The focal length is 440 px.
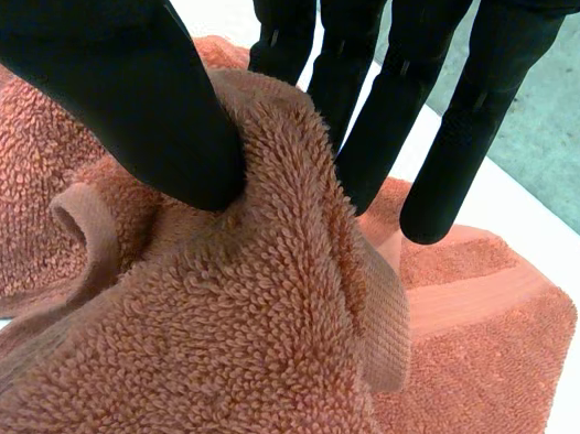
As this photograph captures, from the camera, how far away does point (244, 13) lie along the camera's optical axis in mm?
501

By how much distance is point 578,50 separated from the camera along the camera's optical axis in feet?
1.723

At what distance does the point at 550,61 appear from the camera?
1.785 feet

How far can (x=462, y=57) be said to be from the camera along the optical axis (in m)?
0.602

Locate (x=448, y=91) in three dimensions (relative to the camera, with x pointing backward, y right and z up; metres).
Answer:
(-0.624, 0.226, 0.179)

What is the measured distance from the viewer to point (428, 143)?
50.9cm

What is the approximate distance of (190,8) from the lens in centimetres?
42.4

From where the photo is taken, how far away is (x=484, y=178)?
52.2 cm

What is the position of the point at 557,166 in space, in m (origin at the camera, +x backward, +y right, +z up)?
(-0.564, 0.349, 0.065)

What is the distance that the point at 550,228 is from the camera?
518mm

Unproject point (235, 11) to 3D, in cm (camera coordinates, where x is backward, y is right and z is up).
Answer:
(-49.1, -6.1, 23.0)

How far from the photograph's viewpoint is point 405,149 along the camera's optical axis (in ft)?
1.470
